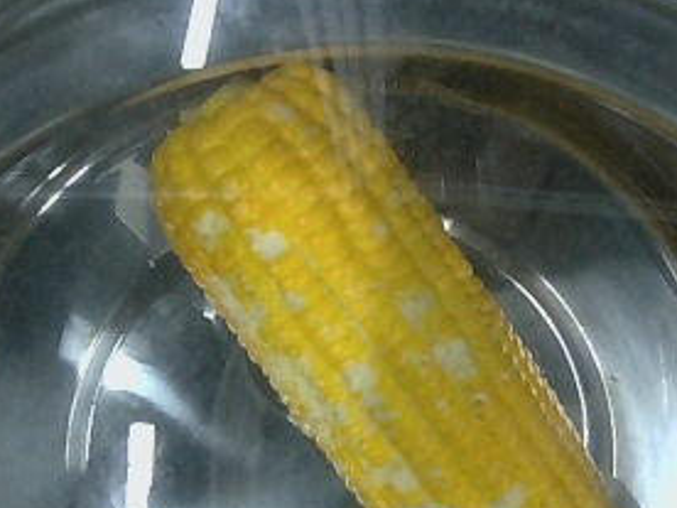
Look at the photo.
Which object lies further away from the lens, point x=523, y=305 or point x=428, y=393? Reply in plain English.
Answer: Point x=523, y=305 lies farther out.
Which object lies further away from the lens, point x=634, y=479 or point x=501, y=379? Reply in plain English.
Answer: Point x=634, y=479 lies farther out.
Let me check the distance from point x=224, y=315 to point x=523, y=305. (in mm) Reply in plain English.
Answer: Roughly 82 mm.
